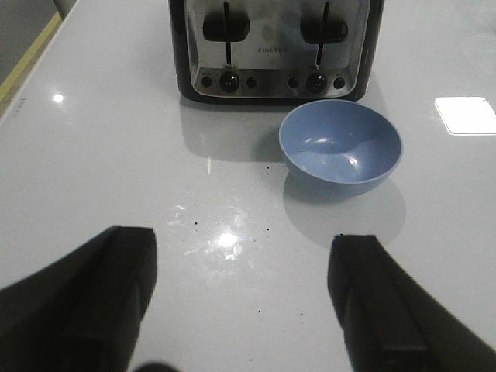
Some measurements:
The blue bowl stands 59 mm high.
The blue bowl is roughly 130 mm across.
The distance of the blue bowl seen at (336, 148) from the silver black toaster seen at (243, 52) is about 169 mm.
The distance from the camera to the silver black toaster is 481 mm.
